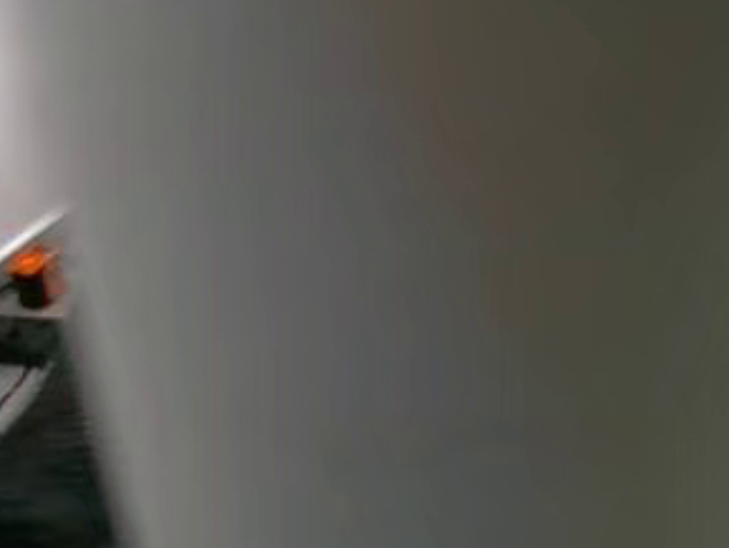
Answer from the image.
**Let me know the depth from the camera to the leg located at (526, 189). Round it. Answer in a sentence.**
Relative to the camera, the leg located at (526, 189) sits at a depth of 5 cm.

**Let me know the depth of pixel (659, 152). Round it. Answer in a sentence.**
Relative to the camera, pixel (659, 152) sits at a depth of 5 cm.

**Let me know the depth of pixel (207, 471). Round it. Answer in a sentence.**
Relative to the camera, pixel (207, 471) sits at a depth of 6 cm.

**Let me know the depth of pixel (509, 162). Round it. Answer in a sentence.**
Relative to the camera, pixel (509, 162) sits at a depth of 5 cm.

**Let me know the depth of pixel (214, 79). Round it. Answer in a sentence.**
Relative to the camera, pixel (214, 79) sits at a depth of 5 cm.

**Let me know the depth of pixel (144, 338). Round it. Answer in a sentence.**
Relative to the camera, pixel (144, 338) sits at a depth of 6 cm.

